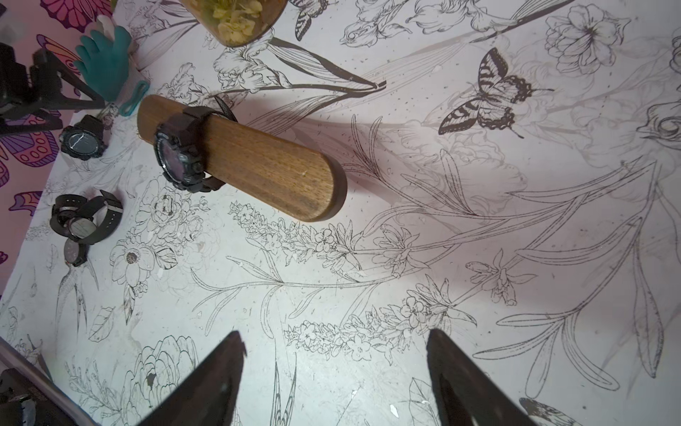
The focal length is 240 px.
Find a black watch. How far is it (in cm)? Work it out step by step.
Position in the image: (178, 148)
Opposite edges: (183, 190), (199, 106)
Apparent size = sqrt((199 - 183)**2 + (190 - 106)**2) = 86 px
Actual size ~ 7.2 cm
Distance from the camera = focal length * actual size / apparent size = 240 * 7.2 / 86 = 20.1 cm
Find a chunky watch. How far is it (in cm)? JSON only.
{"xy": [72, 222], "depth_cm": 35.2}
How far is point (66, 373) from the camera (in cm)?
33.7
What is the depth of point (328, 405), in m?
0.21
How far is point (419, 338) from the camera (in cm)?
19.8
